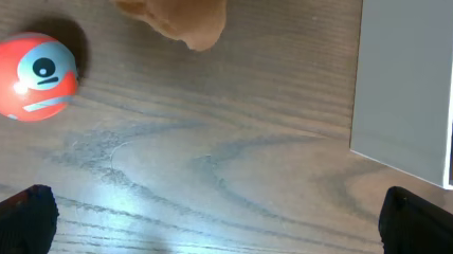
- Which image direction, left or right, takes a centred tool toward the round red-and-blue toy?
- left
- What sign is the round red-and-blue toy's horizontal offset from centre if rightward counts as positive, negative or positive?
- negative
